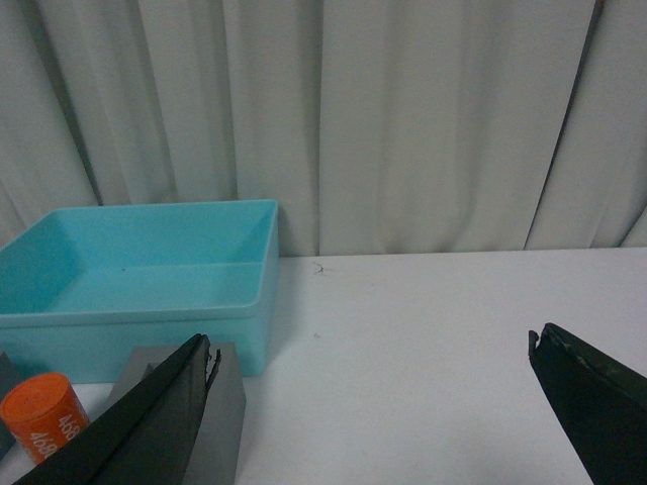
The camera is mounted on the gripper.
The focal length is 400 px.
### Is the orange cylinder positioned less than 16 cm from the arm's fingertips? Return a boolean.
false

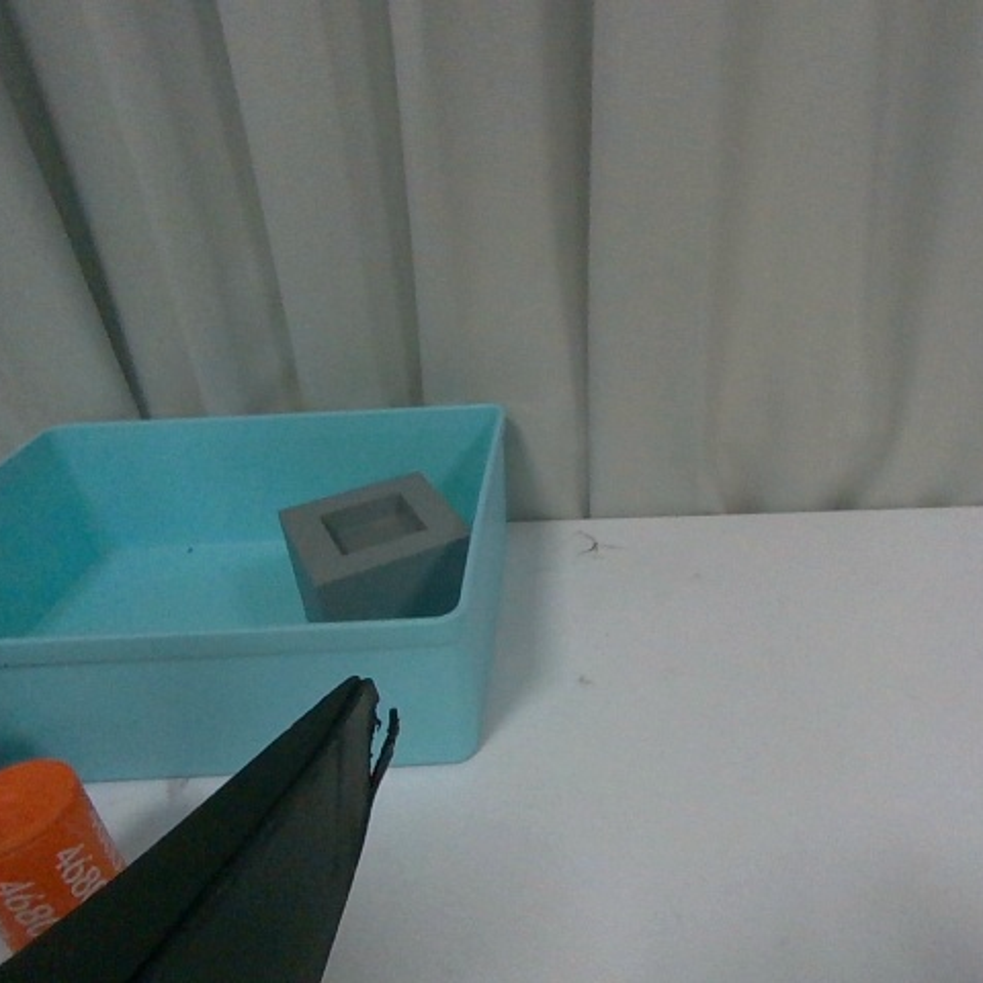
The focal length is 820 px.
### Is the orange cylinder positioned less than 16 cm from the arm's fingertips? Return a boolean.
false

